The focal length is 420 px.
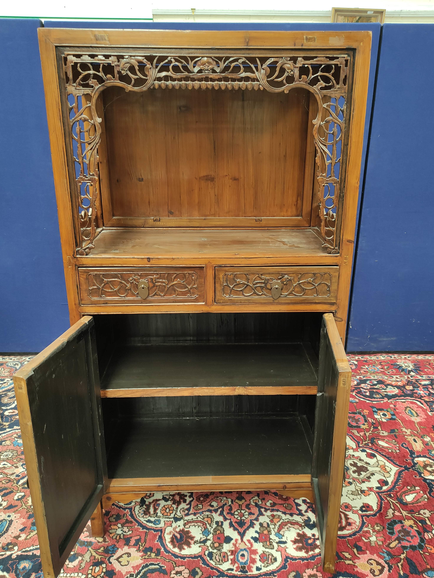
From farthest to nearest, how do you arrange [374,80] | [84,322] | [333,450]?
[374,80] → [84,322] → [333,450]

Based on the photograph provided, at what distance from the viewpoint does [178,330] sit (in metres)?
1.97

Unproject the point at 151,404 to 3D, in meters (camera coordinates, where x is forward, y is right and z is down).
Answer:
(2.01, -0.32, 0.57)

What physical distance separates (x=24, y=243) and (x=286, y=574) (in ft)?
7.63

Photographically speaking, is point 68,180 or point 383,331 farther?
point 383,331

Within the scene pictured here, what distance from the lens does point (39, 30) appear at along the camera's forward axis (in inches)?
49.9

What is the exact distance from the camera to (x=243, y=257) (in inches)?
57.0

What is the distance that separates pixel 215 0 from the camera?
3082mm

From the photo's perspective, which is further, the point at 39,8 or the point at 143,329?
the point at 39,8

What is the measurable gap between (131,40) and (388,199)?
193 centimetres

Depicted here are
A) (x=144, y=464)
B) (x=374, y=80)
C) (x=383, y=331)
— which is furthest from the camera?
(x=383, y=331)

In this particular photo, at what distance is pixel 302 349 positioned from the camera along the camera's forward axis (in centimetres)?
186

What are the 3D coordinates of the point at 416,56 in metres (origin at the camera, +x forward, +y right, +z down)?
(2.42, 1.15, -1.34)

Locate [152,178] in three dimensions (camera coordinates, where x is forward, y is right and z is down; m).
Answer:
(1.82, -0.28, -0.48)

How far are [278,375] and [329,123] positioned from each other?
952 millimetres

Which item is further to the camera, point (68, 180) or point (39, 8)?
point (39, 8)

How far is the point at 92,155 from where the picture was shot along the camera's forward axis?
56.8 inches

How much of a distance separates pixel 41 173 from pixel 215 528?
217 cm

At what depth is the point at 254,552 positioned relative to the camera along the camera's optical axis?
1.49 meters

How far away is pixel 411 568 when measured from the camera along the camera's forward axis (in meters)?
1.41

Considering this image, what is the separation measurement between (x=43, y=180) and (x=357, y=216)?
78.3 inches

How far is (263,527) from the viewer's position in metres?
1.60

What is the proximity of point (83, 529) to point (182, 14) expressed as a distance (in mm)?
3266
